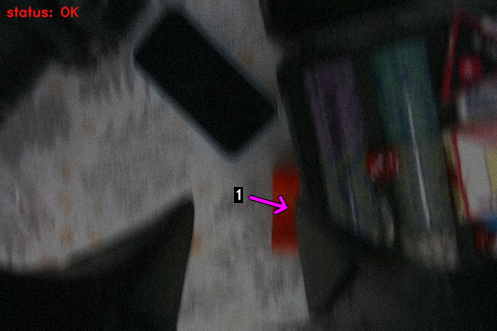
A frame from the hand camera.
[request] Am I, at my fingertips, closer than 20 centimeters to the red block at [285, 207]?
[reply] Yes.
